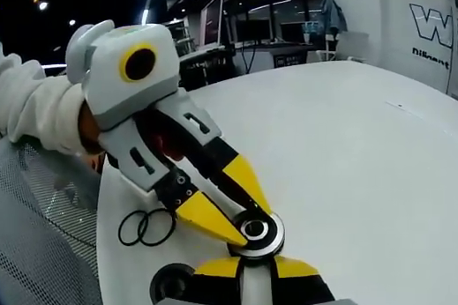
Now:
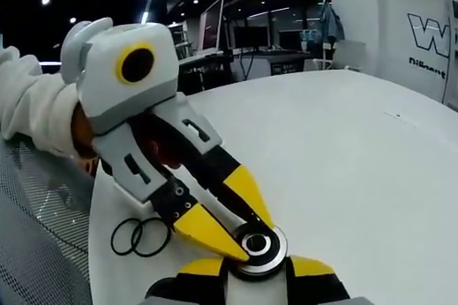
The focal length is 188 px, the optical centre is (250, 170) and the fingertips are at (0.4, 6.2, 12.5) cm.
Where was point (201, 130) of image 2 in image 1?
[202, 122]
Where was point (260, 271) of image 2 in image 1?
[258, 255]
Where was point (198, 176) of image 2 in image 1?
[200, 166]
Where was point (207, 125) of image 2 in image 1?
[208, 118]
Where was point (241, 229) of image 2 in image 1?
[240, 216]
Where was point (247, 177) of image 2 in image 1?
[245, 166]
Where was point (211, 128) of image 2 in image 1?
[211, 120]
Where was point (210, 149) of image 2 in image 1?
[210, 140]
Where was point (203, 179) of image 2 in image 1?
[204, 169]
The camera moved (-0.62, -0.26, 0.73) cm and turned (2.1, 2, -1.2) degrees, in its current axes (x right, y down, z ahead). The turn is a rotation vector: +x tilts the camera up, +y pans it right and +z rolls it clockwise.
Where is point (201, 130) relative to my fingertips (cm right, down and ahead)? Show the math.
Same point in image 1: (202, 122)
Lens distortion: small
Without the rotation = (202, 122) rotated by (-2.1, -2, 1.2) degrees = (196, 128)
Disparity in x = 196 − 201 = -5 px, too small to triangulate
Estimated depth ≈ 13.3 cm
Right of the camera ≈ -3.6 cm
Down from the camera ≈ -3.0 cm
From the fingertips = (right, down, depth) − fingertips = (-3.6, -3.0, 13.3) − (0.4, 6.2, 12.5) = (-4.0, -9.2, 0.8) cm
Between the fingers? no
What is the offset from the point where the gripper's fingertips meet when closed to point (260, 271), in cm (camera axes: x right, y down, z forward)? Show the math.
Same point in image 1: (258, 255)
Lens distortion: large, but it mostly cancels out here
Without the rotation = (258, 255) rotated by (-2.1, -2, 1.2) degrees = (250, 263)
Disparity in x = 250 − 260 = -10 px
Pixels from centre = 250 − 250 = 0 px
Depth = (focal length × move right − pixels from centre × move ahead) / disparity = (188 × (-0.62) − 0 × 0.73) / (-10) = (-116.56 − 0) / (-10) = -116.56 / (-10) = 11.7 cm
Right of the camera ≈ 0.7 cm
Down from the camera ≈ 7.0 cm
From the fingertips = (right, down, depth) − fingertips = (0.7, 7.0, 11.7) − (0.4, 6.2, 12.5) = (0.3, 0.8, -0.8) cm
Between the fingers? yes
